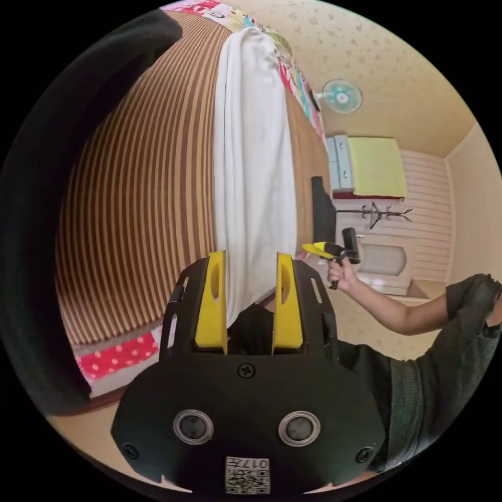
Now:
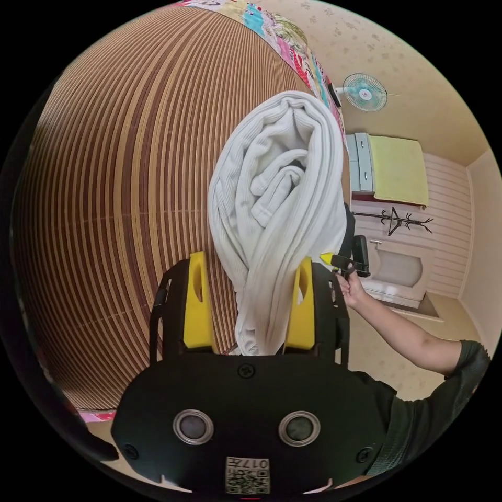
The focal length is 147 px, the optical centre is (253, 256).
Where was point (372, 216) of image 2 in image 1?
[353, 212]
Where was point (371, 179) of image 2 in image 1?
[350, 177]
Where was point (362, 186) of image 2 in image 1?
[342, 184]
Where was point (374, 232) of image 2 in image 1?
[356, 227]
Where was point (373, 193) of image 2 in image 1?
[352, 190]
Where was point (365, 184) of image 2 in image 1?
[345, 182]
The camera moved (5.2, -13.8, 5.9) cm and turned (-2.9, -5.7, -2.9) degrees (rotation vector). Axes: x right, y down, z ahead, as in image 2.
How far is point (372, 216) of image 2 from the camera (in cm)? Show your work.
In image 1: (353, 212)
Lens distortion: too large to triangulate
Depth ≈ 208.0 cm
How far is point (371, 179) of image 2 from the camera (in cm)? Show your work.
In image 1: (350, 177)
Lens distortion: too large to triangulate
Depth ≈ 164.8 cm
